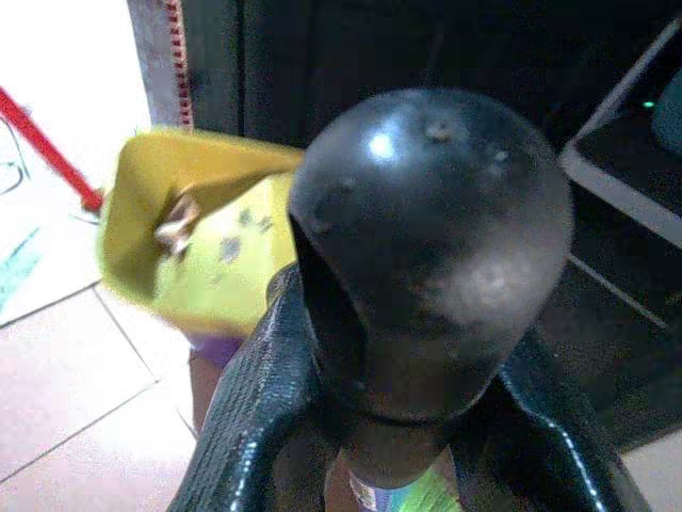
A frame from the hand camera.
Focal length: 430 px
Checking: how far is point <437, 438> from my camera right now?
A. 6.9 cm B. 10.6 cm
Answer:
A
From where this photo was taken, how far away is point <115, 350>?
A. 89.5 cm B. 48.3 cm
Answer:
A
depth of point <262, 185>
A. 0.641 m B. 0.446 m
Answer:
A
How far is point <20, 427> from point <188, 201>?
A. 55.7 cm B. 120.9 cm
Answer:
A
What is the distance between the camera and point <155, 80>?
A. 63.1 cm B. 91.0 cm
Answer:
B
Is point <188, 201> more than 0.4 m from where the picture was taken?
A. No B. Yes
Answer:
B
